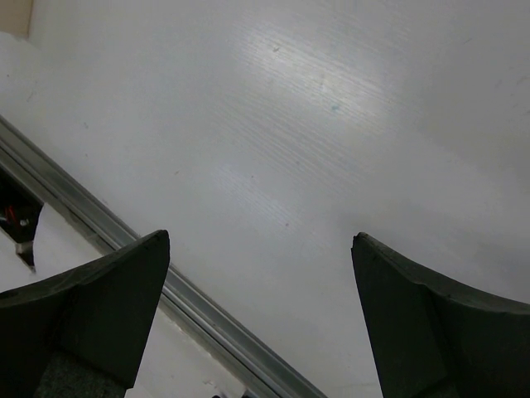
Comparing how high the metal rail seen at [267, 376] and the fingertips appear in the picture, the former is lower.
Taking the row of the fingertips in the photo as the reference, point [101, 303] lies below it.
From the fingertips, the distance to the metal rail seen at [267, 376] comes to 29.2 cm.
